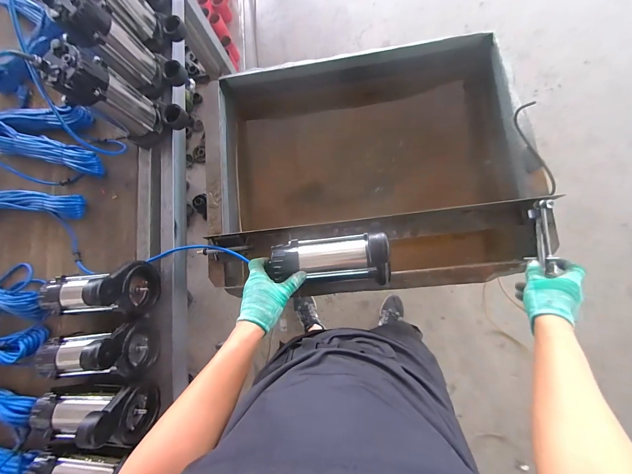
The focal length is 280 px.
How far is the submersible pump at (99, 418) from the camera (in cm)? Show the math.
Endpoints: (28, 421), (158, 415)
Actual size ≈ 27.1 cm
Apparent size = √((158 − 28)² + (421 − 415)²) = 130 px
Depth = focal length × actual size / apparent size = 280 × 27.1 / 130 = 58.4 cm
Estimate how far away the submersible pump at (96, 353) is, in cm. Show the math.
Endpoints: (35, 369), (156, 343)
Actual size ≈ 26.6 cm
Apparent size = √((156 − 35)² + (369 − 343)²) = 124 px
Depth = focal length × actual size / apparent size = 280 × 26.6 / 124 = 60.1 cm
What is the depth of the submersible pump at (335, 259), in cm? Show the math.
Endpoints: (266, 264), (390, 264)
Actual size ≈ 23.9 cm
Apparent size = 390 − 266 = 124 px
Depth = focal length × actual size / apparent size = 280 × 23.9 / 124 = 54.0 cm
